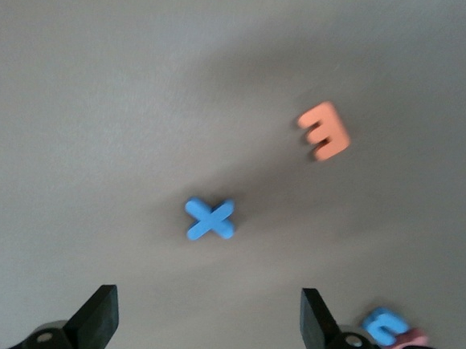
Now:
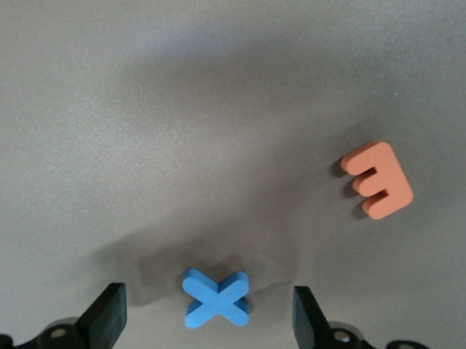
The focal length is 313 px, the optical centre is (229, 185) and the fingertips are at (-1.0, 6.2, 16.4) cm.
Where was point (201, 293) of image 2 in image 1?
[199, 214]
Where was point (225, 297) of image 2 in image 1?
[216, 216]
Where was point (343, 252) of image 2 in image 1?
[301, 185]
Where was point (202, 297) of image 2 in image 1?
[200, 216]
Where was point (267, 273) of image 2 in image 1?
[247, 200]
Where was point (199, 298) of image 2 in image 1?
[197, 217]
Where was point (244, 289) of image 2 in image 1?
[230, 210]
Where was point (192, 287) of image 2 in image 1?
[192, 209]
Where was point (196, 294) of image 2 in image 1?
[195, 214]
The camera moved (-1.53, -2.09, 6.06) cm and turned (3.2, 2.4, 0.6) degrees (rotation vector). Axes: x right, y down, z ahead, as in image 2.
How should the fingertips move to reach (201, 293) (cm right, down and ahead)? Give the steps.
Match in image 1: (199, 214)
Lens distortion: small
Corrected for the turn = (199, 214) rotated by (-3.2, -2.4, -0.6) degrees = (186, 232)
Shift in y = 232 - 293 = -61 px
Pixels from centre = 232 - 185 = 47 px
Depth = (focal length * move down - pixels from centre * move ahead) / shift = (313 * (-2.09) - 47 * 6.06) / (-61) = (-654.17 - 284.82) / (-61) = -938.99 / (-61) = 15.4 cm
Right of the camera = (x - centre x) * depth / focal length = (201 - 229) * 15.4 / 313 = -1.4 cm
Down from the camera = (y - centre y) * depth / focal length = (293 - 185) * 15.4 / 313 = 5.3 cm
From the fingertips = (right, down, depth) - fingertips = (-1.4, 5.3, 15.4) - (-1.0, 6.2, 16.4) = (-0.4, -0.9, -1.0) cm
Would the fingertips close on that exact spot? yes
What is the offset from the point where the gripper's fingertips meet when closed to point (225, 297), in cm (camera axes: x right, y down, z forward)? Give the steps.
Match in image 1: (216, 216)
Lens distortion: small
Corrected for the turn = (216, 216) rotated by (-3.2, -2.4, -0.6) degrees = (203, 234)
Shift in y = 234 - 297 = -63 px
Pixels from centre = 234 - 185 = 49 px
Depth = (focal length * move down - pixels from centre * move ahead) / shift = (313 * (-2.09) - 49 * 6.06) / (-63) = (-654.17 - 296.94) / (-63) = -951.11 / (-63) = 15.1 cm
Right of the camera = (x - centre x) * depth / focal length = (225 - 229) * 15.1 / 313 = -0.2 cm
Down from the camera = (y - centre y) * depth / focal length = (297 - 185) * 15.1 / 313 = 5.4 cm
From the fingertips = (right, down, depth) - fingertips = (-0.2, 5.4, 15.1) - (-1.0, 6.2, 16.4) = (0.8, -0.8, -1.3) cm
Would the fingertips close on that exact spot? yes
